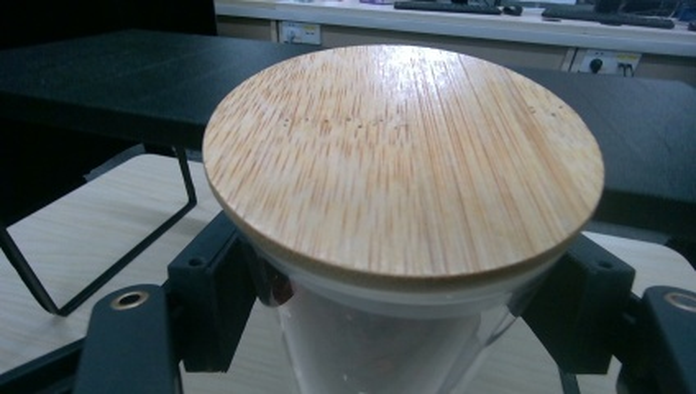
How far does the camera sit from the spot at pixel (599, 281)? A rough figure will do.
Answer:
7 cm
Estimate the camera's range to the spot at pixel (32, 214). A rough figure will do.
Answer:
42 cm
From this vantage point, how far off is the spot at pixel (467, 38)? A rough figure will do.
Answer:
134 cm
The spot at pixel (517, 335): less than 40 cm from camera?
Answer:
Yes
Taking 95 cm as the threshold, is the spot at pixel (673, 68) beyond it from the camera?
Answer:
Yes
